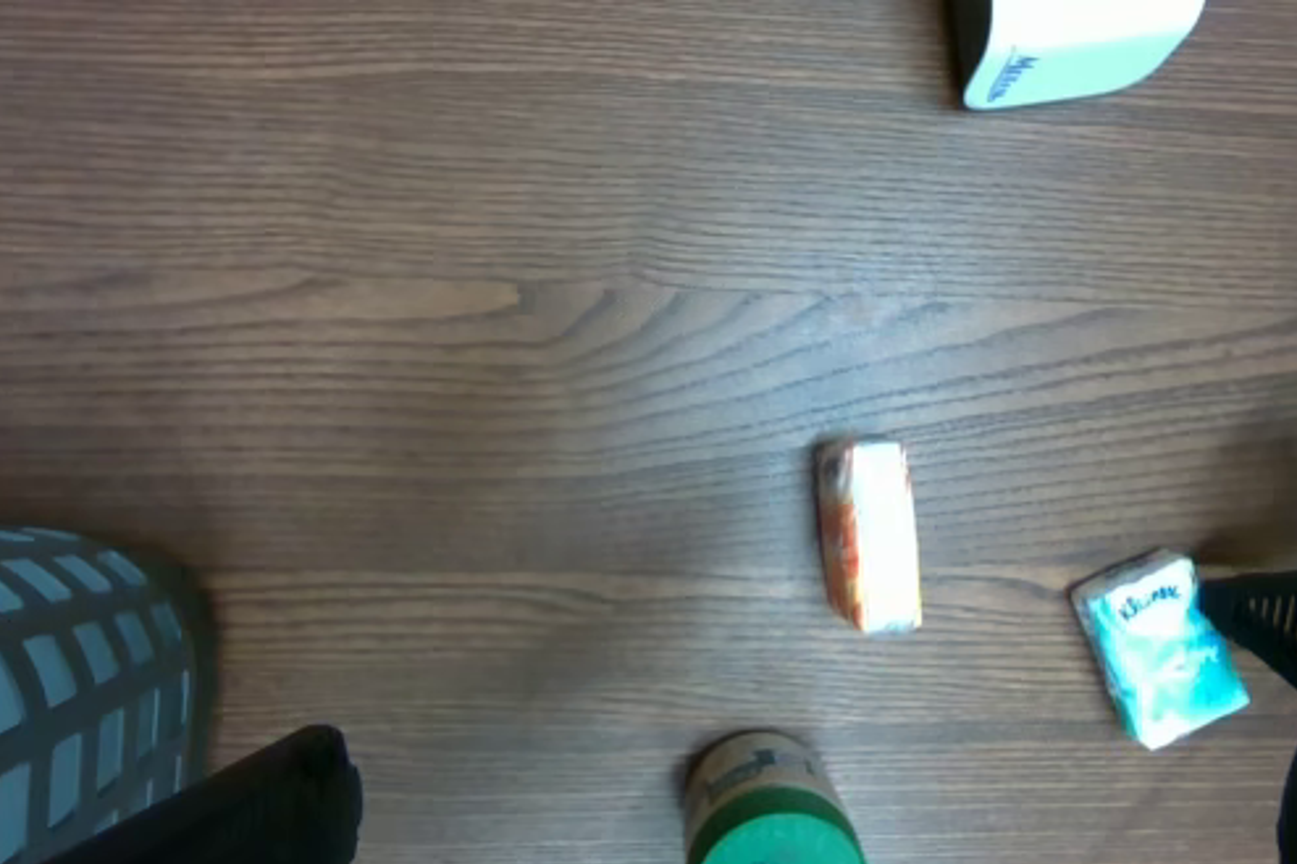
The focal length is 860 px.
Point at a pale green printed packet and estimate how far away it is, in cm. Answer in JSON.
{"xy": [1174, 684], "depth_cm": 37.6}
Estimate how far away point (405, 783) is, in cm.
36.3
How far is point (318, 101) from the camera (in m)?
0.346
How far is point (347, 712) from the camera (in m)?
0.359
